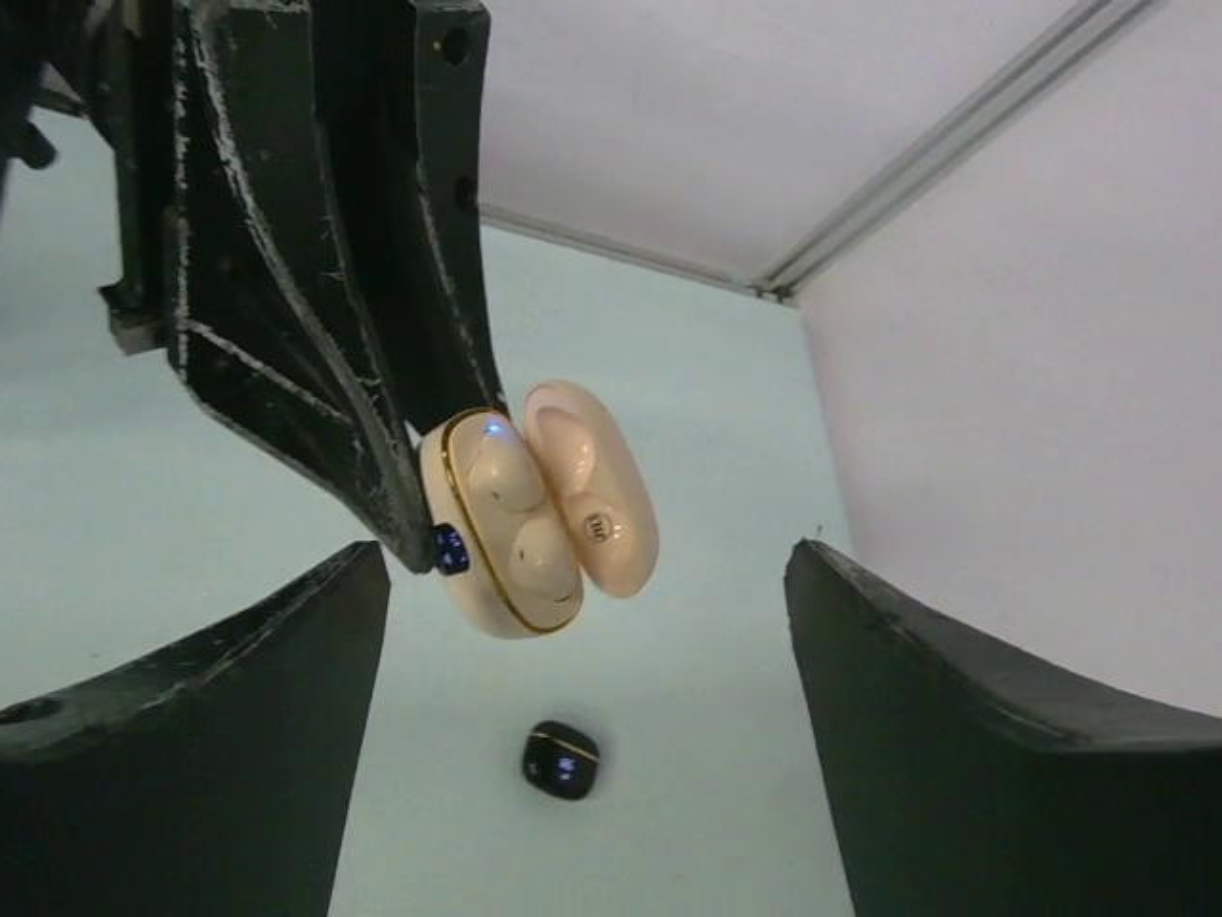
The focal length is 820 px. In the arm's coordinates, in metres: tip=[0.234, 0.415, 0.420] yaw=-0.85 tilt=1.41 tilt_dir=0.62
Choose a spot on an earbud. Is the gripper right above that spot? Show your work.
Earbud: at (503, 478)
Where the gripper would land: (506, 612)
Offset right in the image ≈ -0.008 m
Offset up in the image ≈ 0.024 m
Image right, in the arm's axes = (cos(yaw), sin(yaw)) = (cos(-0.85), sin(-0.85)) = (0.660, -0.751)
Image up, in the arm's axes = (-sin(yaw), cos(yaw)) = (0.751, 0.660)
Move = offset right · image right + offset up · image up = -0.008 · (0.660, -0.751) + 0.024 · (0.751, 0.660) = (0.013, 0.022) m
New position = tip + move = (0.234, 0.415) + (0.013, 0.022) = (0.247, 0.437) m
Distance to move = √(0.013² + 0.022²) = 0.026 m
Lined up (within 0.02 m)? 0.026 ≥ 0.02, so no
